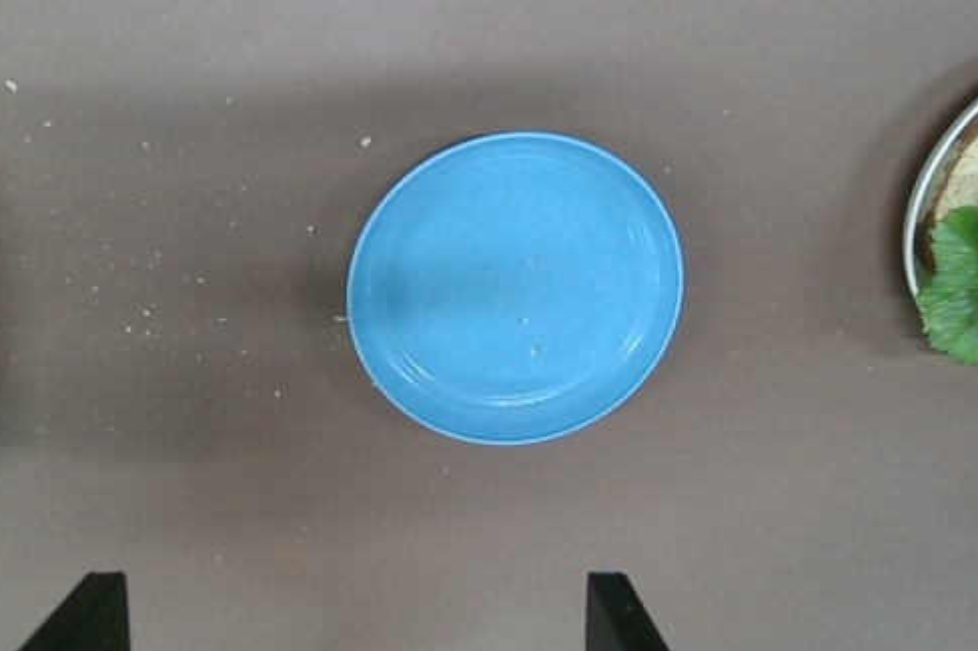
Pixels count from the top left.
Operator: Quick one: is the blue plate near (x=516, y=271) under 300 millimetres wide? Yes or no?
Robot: yes
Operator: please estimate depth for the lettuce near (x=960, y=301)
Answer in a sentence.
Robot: From the viewpoint of this photo, the lettuce near (x=960, y=301) is 457 millimetres away.
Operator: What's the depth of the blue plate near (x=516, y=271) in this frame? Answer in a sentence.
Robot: The blue plate near (x=516, y=271) has a depth from the camera of 472 millimetres.
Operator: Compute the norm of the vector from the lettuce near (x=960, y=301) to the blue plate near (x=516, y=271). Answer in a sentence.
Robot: The segment joining the lettuce near (x=960, y=301) and the blue plate near (x=516, y=271) has a length of 264 millimetres.
